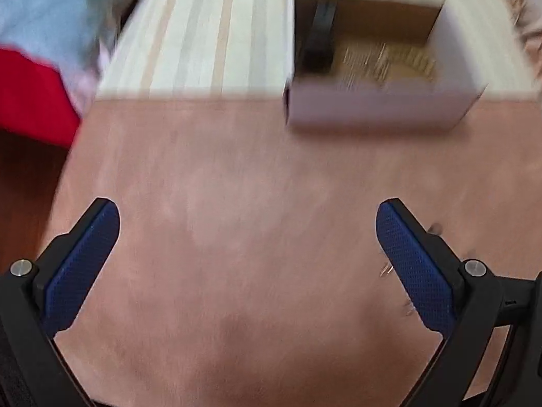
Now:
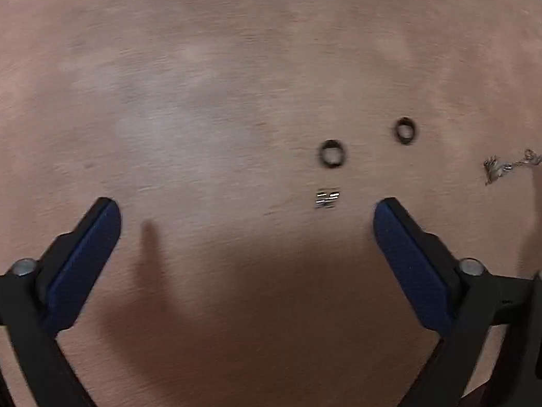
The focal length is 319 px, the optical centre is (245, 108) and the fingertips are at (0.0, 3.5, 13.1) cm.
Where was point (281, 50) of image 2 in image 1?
[366, 188]
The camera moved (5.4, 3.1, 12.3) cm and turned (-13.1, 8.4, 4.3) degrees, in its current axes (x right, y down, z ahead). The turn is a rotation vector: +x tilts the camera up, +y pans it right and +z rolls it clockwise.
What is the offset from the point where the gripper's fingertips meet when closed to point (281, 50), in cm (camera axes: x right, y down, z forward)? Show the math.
Match in image 1: (366, 188)
Lens distortion: too large to triangulate
Estimated depth ≈ 16.6 cm
Right of the camera = (x - centre x) · depth / focal length = (281 - 245) · 16.6 / 319 = 1.9 cm
Down from the camera = (y - centre y) · depth / focal length = (50 - 108) · 16.6 / 319 = -3.0 cm
From the fingertips = (right, down, depth) - fingertips = (1.9, -3.0, 16.6) - (0.0, 3.5, 13.1) = (1.9, -6.5, 3.5) cm
Between the fingers? no
